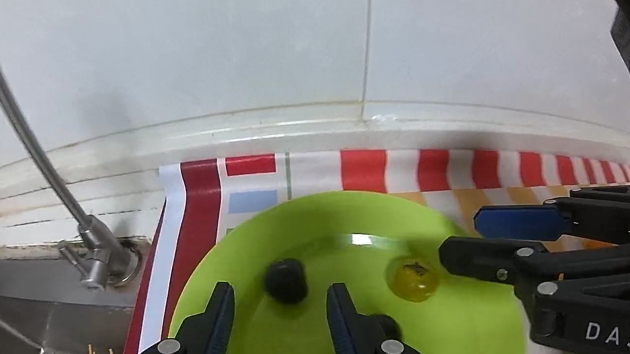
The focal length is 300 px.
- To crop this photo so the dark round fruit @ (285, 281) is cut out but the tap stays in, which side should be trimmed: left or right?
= right
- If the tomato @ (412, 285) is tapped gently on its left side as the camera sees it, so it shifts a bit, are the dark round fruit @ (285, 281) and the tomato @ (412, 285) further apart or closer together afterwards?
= further apart
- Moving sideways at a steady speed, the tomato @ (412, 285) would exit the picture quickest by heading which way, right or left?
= right
